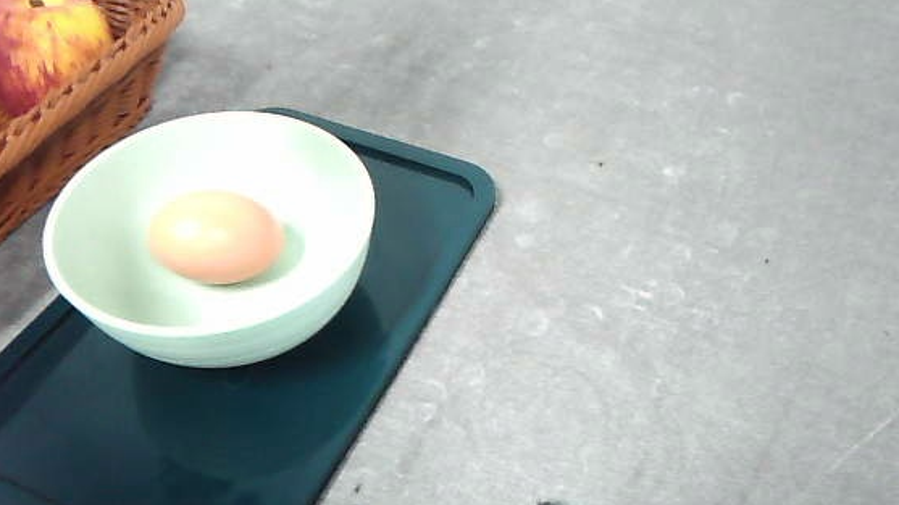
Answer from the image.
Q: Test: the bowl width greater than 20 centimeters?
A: No.
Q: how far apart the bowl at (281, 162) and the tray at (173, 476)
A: 15.3 centimeters.
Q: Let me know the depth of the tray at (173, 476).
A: 29.7 centimeters.
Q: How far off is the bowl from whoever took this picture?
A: 34.7 centimeters.
